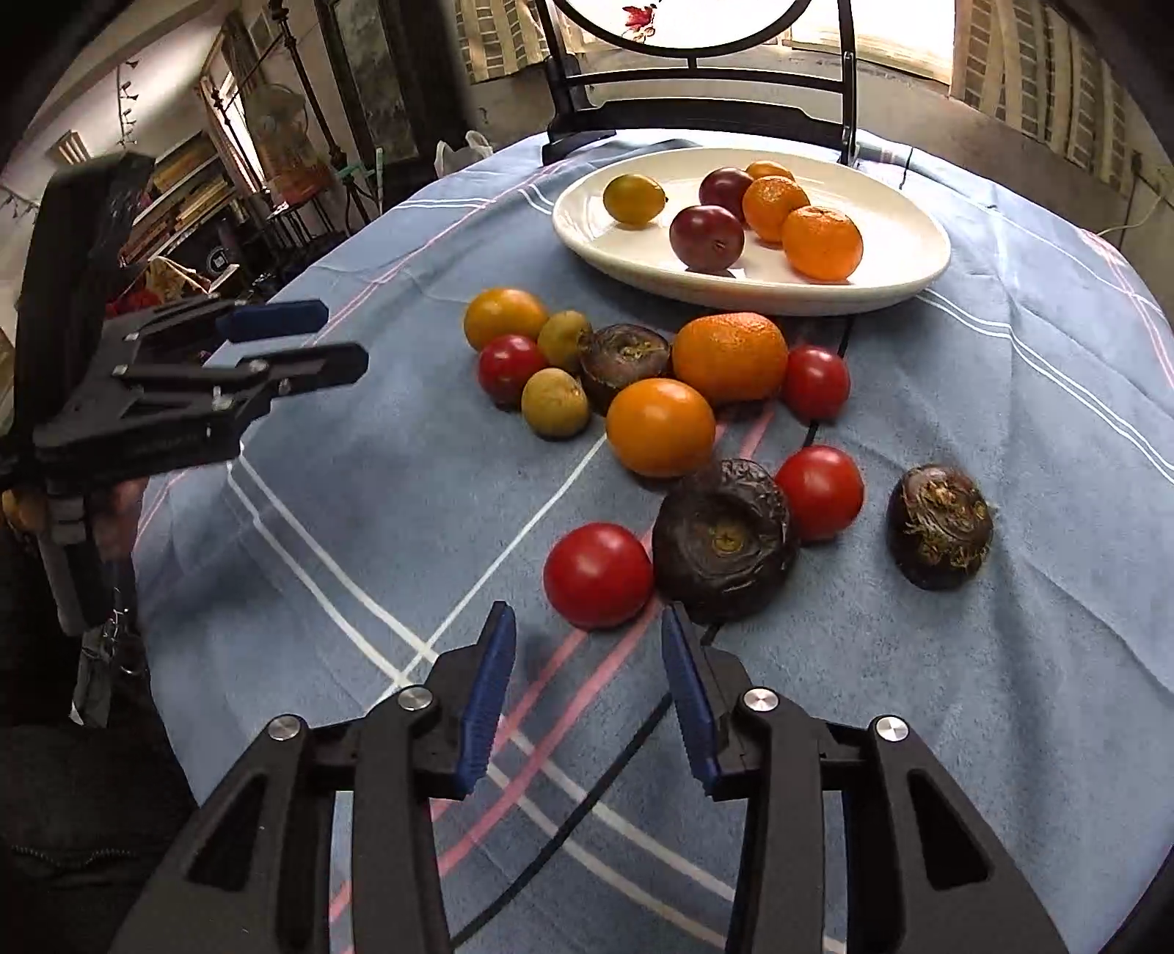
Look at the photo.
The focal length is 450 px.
Question: Hey, quick question: would the red tomato at (599, 575) be narrow enough for the gripper if the fingers open to 0.061 m? (yes/no)
Answer: Yes.

Question: If the robot picked up the white plate at (903, 241) and set it down at the red tomato at (599, 575), would the object move farther from the camera or closer to the camera?
Answer: closer

Question: Toward the red tomato at (599, 575) in the image: is the white plate at (903, 241) moved up or down?
Answer: down

Question: The white plate at (903, 241): which way does the red tomato at (599, 575) have to move to get there, right or left?
Answer: right

